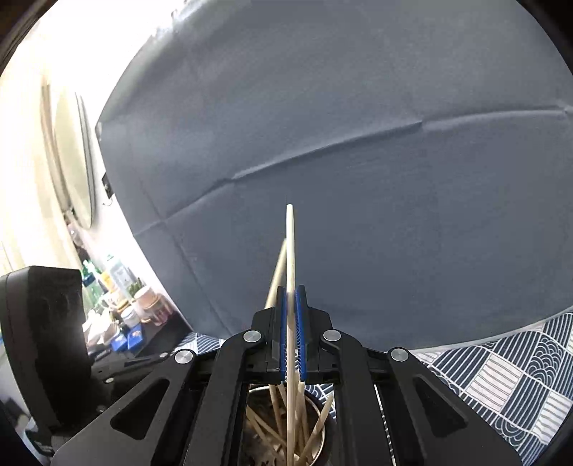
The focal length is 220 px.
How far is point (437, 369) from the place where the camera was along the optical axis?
8.57 inches

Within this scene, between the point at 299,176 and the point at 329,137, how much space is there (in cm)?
5.0

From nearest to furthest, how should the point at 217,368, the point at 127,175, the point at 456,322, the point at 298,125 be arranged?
the point at 217,368 < the point at 298,125 < the point at 456,322 < the point at 127,175

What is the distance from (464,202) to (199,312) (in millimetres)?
519

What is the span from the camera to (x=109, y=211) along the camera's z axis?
0.455 meters

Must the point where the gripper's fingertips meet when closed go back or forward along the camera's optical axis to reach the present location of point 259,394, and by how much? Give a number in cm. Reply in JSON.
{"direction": "forward", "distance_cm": 3.1}

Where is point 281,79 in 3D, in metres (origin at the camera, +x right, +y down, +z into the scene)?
(-0.004, -0.153, 0.171)

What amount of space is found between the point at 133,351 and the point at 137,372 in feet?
1.501

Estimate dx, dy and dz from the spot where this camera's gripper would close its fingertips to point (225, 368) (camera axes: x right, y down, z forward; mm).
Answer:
(-21, 6, -67)

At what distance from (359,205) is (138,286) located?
0.633 meters

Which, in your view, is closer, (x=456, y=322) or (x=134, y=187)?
(x=456, y=322)

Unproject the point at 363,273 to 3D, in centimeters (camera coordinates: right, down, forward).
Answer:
(8.8, 3.9, 23.8)

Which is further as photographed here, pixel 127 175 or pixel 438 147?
pixel 127 175

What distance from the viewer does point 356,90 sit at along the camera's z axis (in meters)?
0.152

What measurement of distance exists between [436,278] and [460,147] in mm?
144

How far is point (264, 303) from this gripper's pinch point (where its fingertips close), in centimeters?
22.0

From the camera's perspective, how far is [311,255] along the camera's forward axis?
255 millimetres

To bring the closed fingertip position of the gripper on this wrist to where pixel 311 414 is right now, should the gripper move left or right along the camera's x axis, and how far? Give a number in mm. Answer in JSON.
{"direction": "right", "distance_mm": 19}

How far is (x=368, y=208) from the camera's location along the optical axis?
20.1 cm

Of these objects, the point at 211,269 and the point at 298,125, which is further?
the point at 211,269

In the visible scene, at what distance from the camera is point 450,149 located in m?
0.141

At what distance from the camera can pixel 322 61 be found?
0.148 metres

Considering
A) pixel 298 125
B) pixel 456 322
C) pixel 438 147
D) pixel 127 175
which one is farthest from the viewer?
pixel 127 175

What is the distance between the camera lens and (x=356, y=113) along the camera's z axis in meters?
0.163

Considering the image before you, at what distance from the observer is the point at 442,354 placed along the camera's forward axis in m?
0.236

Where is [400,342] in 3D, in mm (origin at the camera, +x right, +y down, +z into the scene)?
(171, 154, 269)

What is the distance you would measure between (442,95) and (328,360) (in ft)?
0.687
